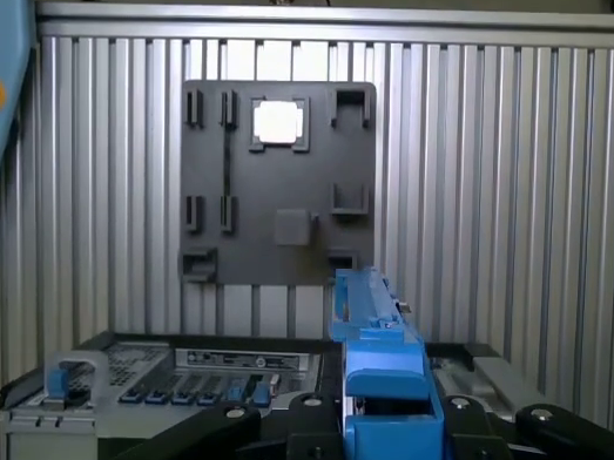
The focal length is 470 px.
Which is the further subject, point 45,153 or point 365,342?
point 45,153

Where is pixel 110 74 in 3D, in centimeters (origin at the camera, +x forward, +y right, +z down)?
(51.0, -21.1, -16.8)

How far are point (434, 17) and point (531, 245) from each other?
0.269 m

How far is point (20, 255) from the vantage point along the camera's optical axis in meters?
0.517

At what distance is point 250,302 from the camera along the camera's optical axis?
50.6cm

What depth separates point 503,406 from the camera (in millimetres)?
353

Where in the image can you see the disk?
(363, 316)

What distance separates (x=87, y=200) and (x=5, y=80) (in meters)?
0.139

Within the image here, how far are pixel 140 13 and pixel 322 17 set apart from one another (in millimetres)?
195

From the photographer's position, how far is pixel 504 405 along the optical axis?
35.4 centimetres

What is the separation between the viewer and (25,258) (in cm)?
51.7

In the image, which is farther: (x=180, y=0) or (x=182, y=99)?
(x=180, y=0)

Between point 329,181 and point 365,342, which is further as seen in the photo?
point 329,181

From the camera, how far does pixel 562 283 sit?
48.9 centimetres

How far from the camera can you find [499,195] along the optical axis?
492 millimetres

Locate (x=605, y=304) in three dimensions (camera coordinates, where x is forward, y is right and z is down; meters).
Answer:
(0.488, 0.326, 0.082)

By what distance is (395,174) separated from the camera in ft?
1.630

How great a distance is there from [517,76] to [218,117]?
32.4 cm
